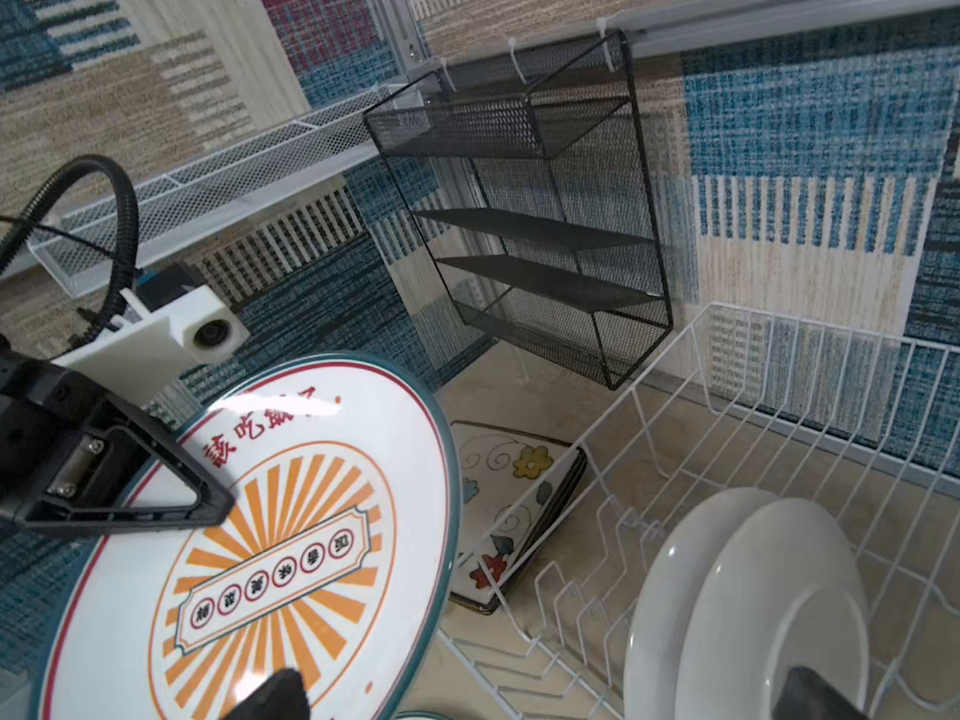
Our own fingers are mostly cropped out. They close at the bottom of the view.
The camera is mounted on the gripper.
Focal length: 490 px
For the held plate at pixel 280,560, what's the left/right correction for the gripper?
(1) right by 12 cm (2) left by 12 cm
2
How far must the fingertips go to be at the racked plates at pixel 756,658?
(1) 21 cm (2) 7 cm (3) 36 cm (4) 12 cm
1
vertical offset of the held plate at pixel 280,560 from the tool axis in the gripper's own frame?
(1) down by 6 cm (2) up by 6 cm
1
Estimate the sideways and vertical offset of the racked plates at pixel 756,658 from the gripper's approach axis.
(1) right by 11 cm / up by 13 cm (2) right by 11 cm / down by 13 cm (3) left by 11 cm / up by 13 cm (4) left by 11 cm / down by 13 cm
2
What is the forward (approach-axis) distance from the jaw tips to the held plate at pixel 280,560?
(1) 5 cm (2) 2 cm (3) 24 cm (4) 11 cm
4
